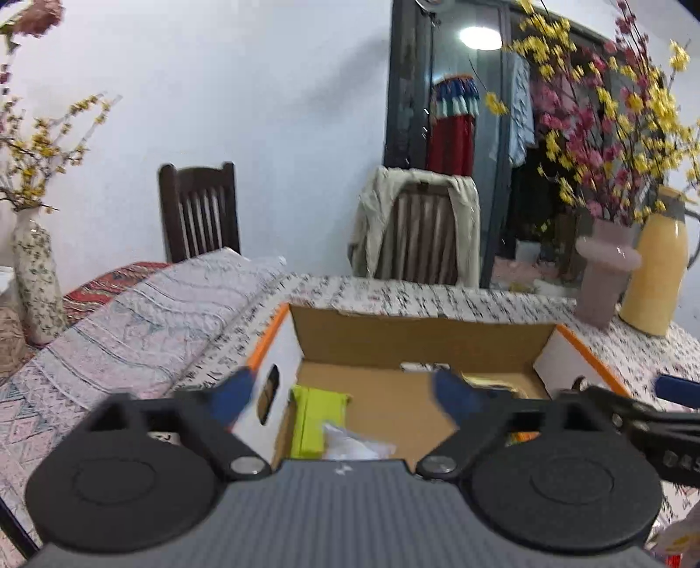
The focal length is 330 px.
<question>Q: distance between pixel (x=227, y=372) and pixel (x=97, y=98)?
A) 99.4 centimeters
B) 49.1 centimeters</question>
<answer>B</answer>
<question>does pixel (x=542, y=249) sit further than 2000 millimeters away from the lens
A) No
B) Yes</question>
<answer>B</answer>
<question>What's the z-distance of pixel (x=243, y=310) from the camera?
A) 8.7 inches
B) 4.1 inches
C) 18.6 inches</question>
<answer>C</answer>
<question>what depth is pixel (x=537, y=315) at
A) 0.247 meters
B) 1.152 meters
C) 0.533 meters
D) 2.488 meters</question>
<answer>C</answer>
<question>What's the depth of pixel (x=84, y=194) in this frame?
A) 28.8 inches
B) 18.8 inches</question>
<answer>B</answer>
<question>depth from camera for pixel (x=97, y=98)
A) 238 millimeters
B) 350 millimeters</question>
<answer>B</answer>
